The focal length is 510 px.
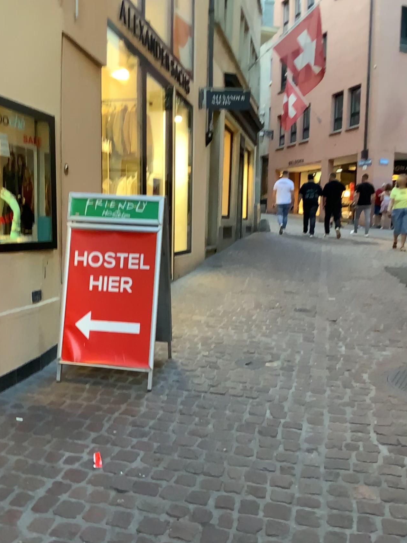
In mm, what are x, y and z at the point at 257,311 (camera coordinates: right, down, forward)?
(512, 381, 4855)

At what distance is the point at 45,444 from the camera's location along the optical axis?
7.79 ft

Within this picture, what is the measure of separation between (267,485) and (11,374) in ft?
5.74

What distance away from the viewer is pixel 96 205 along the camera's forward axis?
3.25m

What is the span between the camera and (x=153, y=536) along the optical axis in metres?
1.78

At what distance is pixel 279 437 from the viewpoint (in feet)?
8.23

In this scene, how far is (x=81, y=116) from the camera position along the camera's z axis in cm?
377

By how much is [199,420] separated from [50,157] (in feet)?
6.78

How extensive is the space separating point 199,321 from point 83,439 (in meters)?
2.17

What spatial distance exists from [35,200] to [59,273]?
0.52m

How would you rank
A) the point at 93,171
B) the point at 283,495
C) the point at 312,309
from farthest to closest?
the point at 312,309 > the point at 93,171 > the point at 283,495

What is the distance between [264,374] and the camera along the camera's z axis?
3349 mm

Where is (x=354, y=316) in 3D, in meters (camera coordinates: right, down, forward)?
(1.39, 0.42, 4.73)

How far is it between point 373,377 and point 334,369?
0.26 meters

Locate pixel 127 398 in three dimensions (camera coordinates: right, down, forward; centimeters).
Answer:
(-44, 73, 293)

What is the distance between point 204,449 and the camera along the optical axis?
7.79 feet

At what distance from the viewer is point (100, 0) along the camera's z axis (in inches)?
160

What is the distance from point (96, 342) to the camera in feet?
10.5

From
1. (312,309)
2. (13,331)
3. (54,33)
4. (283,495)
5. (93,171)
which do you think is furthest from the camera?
(312,309)

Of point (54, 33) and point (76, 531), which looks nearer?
point (76, 531)

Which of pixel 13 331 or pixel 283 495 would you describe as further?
pixel 13 331

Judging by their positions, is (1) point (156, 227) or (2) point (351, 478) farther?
(1) point (156, 227)

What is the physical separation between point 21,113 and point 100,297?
125 cm
